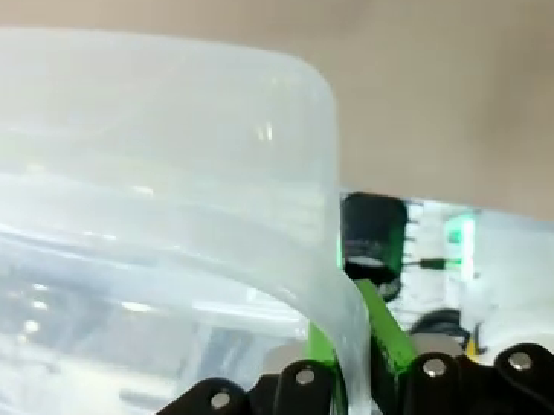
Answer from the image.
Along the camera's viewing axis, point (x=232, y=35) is 34.3 centimeters out.
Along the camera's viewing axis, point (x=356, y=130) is 36.9 centimeters out.
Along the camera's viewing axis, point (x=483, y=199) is 38.3 centimeters out.
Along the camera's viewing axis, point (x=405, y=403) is 10.4 centimeters out.
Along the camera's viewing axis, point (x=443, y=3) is 29.1 centimeters out.
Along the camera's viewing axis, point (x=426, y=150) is 36.6 centimeters out.
